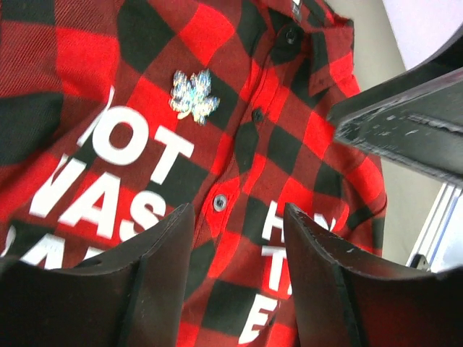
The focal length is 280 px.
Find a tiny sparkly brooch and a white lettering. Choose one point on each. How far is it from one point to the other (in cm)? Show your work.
Tiny sparkly brooch: pixel (190, 99), depth ≈ 21.7 cm
White lettering: pixel (106, 184), depth ≈ 18.4 cm
Difference across the image ≈ 8.2 cm
Depth difference = 21.7 − 18.4 = 3.3 cm
Distance = √(difference across the image² + depth difference²) = √(8.2² + 3.3²) = 8.8 cm
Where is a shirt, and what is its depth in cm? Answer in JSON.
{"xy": [100, 158], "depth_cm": 18.4}
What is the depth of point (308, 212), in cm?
28.3
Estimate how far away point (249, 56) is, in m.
0.252
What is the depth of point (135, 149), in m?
0.195
